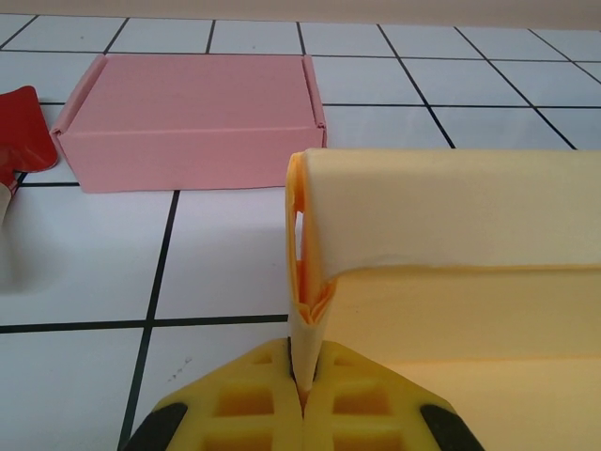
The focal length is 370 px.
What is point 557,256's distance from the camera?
6.8cm

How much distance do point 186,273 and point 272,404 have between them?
5.48 inches

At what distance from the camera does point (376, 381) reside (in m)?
0.070

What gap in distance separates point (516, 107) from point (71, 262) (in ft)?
1.202

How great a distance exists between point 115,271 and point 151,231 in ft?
0.100

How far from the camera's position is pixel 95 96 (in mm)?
228

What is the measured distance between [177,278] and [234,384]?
13.0 centimetres

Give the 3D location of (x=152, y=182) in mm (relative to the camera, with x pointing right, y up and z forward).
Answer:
(-90, 28, 228)

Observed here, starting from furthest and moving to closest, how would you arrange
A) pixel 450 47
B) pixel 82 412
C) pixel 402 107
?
pixel 450 47, pixel 402 107, pixel 82 412

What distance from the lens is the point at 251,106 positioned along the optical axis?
0.746 ft

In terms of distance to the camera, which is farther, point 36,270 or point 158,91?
point 158,91

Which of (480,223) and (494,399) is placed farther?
(494,399)

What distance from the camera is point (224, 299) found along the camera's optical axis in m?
0.183

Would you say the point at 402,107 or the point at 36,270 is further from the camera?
the point at 402,107

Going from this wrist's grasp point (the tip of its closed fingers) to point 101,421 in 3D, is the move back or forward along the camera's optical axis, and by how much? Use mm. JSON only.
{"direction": "forward", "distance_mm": 49}

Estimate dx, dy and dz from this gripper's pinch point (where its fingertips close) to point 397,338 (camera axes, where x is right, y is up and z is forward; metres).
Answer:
(0.035, -0.007, 0.043)

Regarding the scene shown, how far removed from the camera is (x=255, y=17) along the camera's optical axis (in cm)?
45.3

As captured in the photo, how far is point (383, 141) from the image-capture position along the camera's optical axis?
28.4 centimetres

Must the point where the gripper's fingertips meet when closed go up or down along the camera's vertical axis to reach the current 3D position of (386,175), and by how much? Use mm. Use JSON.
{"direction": "up", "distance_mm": 45}

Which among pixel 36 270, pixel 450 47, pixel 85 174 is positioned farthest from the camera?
pixel 450 47

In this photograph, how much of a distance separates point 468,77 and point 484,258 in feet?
1.198

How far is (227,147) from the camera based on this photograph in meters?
0.216

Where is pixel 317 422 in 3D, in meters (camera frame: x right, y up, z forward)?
(0.003, -0.030, 0.058)

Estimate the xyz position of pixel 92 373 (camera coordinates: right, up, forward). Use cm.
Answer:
(-8.7, -6.1, 15.5)

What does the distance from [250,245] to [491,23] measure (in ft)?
1.590

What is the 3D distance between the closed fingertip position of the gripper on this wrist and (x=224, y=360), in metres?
0.080

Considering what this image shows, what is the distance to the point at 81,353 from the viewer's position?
161mm
